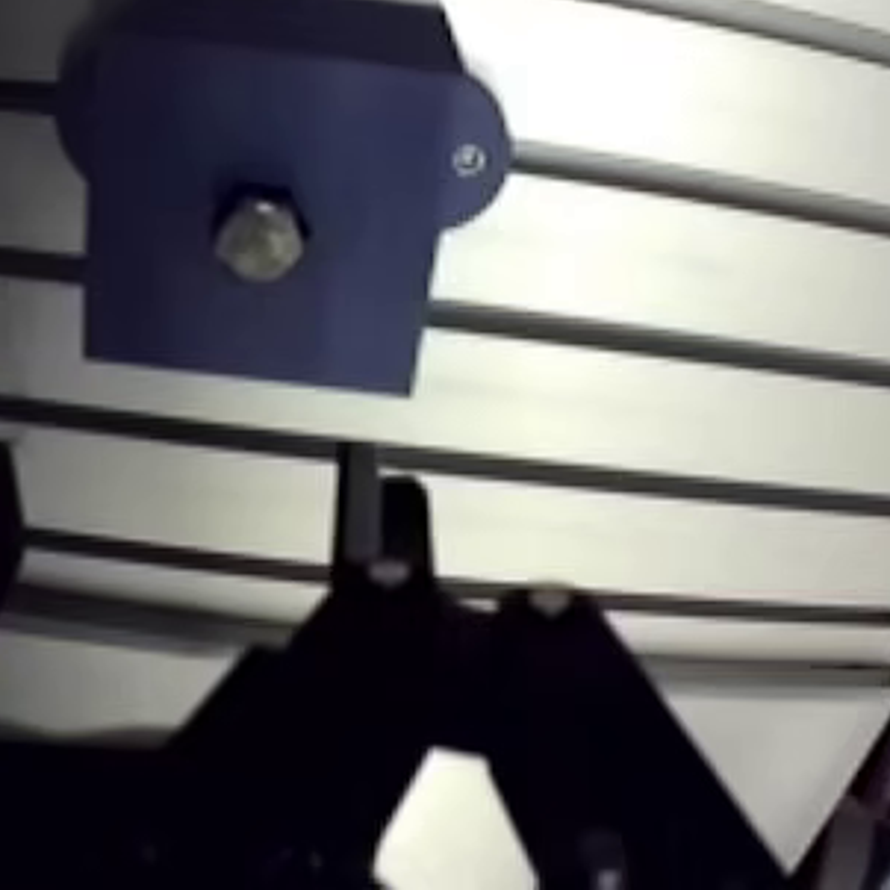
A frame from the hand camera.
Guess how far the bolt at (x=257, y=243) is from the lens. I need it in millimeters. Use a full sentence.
Relative to the camera, the bolt at (x=257, y=243) sits at a depth of 223 millimeters.
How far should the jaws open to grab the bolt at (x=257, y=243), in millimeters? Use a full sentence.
Side to side, the width of the bolt at (x=257, y=243) is about 18 millimeters.
